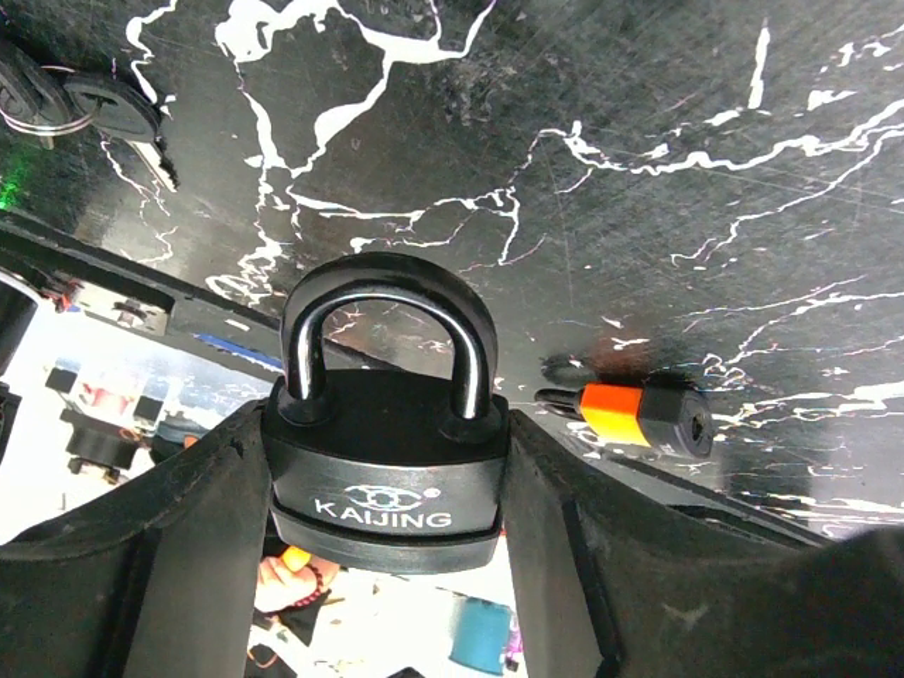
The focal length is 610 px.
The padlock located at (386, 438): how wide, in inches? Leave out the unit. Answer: 2.1
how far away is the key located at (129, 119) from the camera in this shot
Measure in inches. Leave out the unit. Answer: 6.3
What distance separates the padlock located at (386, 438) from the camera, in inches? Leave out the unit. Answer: 5.1
